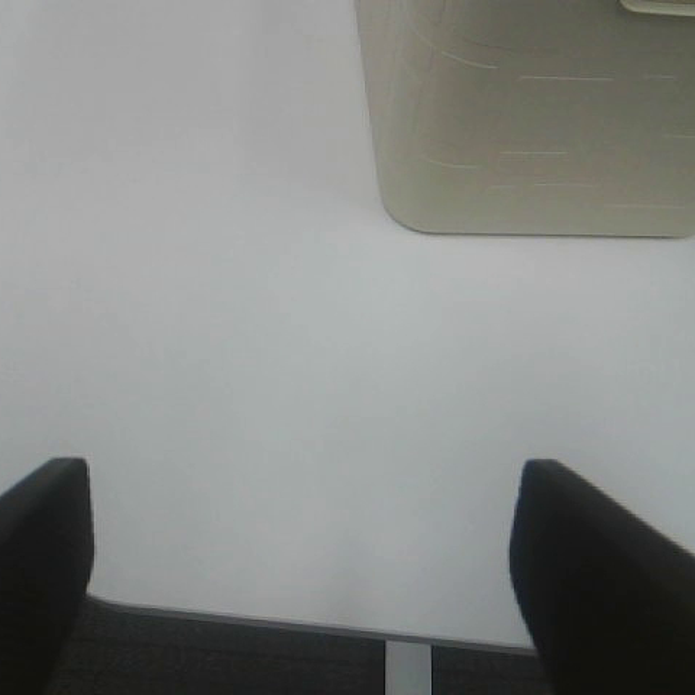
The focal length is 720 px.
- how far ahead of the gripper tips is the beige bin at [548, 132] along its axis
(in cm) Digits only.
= 28.2
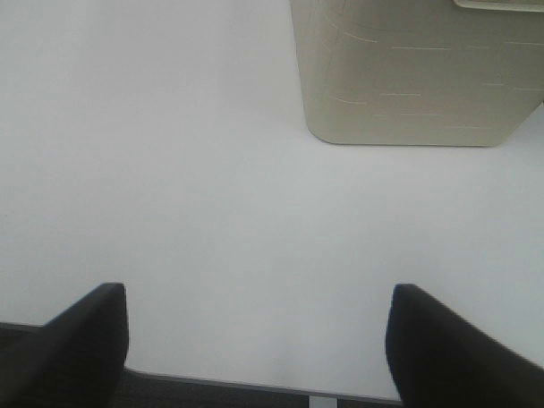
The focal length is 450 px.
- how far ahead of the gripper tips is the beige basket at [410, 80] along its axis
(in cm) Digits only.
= 28.1
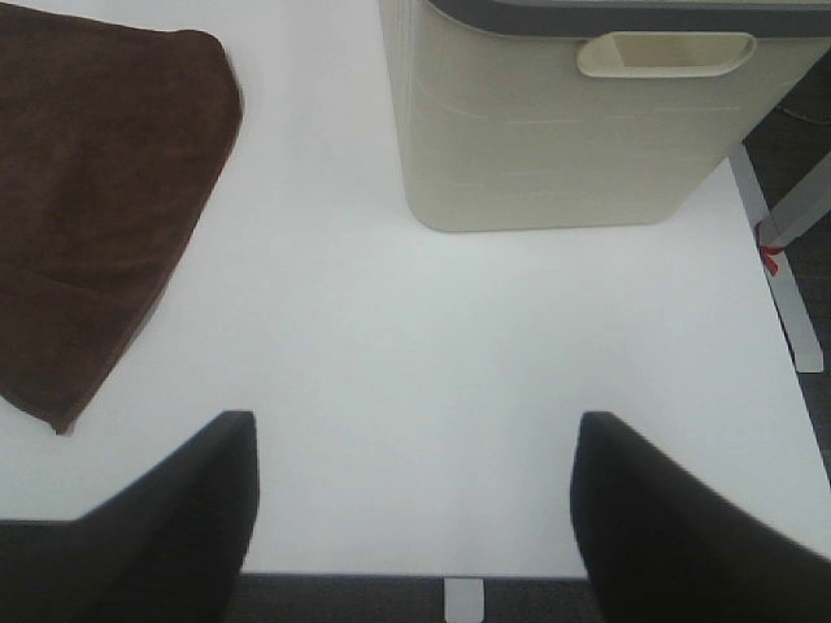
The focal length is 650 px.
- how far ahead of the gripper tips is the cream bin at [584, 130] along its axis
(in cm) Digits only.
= 28.2
